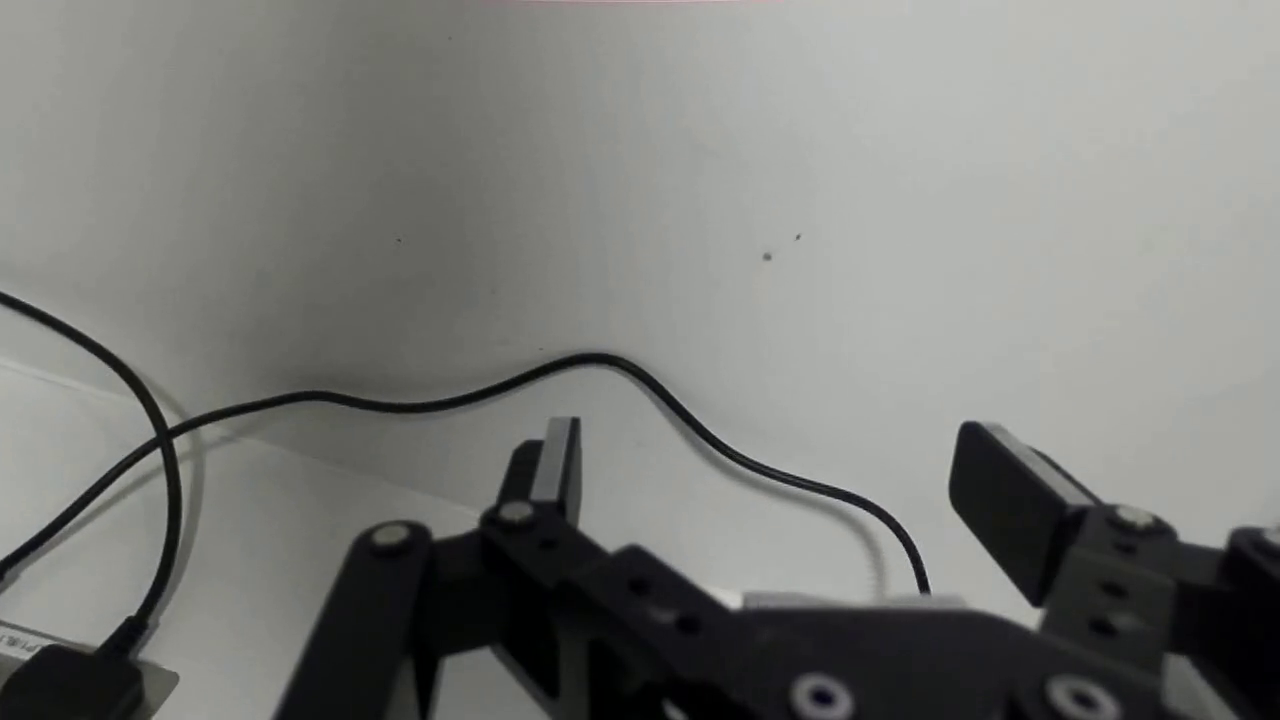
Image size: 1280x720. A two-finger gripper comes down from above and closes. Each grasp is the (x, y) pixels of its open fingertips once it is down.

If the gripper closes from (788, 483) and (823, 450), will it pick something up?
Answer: Yes

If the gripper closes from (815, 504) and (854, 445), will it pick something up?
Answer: Yes

